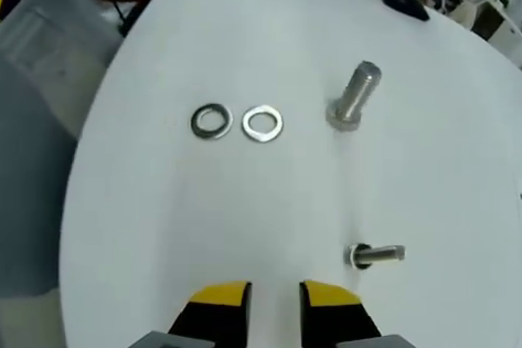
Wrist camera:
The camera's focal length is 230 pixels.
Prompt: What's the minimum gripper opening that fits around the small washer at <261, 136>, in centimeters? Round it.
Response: Around 3 cm, I'd say.

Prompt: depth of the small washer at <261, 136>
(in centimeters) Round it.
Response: Somewhere near 19 cm.

